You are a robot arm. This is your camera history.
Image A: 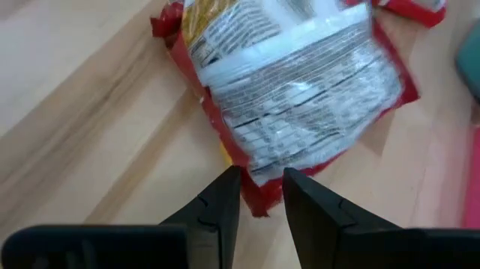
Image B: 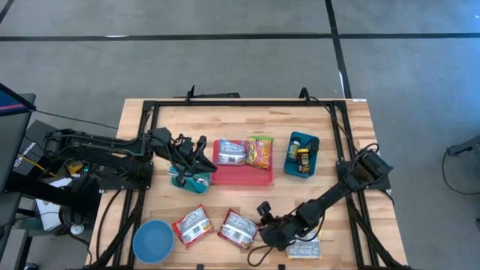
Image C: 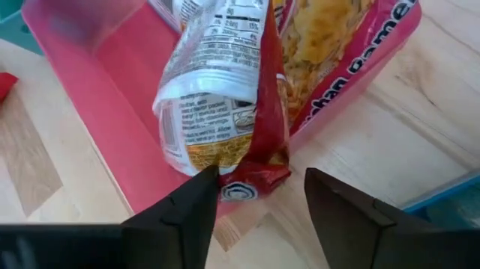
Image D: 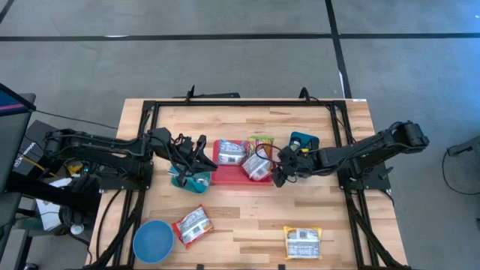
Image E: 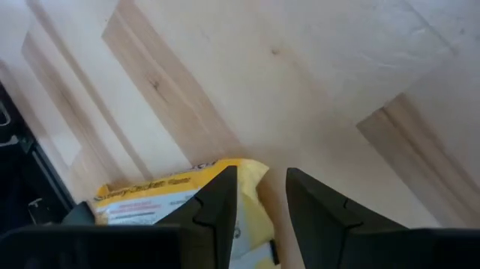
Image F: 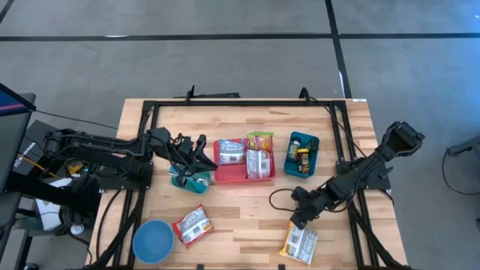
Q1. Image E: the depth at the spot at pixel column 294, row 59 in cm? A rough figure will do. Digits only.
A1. 12

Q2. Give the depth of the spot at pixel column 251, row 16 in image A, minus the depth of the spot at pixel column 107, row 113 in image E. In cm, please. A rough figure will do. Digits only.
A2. -9

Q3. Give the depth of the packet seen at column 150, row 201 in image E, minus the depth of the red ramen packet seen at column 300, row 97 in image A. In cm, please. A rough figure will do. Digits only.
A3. 4

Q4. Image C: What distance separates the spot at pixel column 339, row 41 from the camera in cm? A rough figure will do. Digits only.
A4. 12

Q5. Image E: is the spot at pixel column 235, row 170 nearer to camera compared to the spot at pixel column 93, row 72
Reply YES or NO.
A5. YES.

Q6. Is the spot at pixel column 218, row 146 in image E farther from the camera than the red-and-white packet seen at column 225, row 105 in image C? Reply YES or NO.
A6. YES.

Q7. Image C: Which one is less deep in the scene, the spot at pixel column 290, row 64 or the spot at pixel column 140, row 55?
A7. spot at pixel column 290, row 64

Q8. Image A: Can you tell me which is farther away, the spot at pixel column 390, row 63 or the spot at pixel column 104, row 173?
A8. spot at pixel column 390, row 63

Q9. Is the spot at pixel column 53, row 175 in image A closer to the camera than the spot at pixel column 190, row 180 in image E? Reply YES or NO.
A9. YES.

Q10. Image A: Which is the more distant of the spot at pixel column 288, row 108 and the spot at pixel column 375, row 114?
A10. spot at pixel column 375, row 114

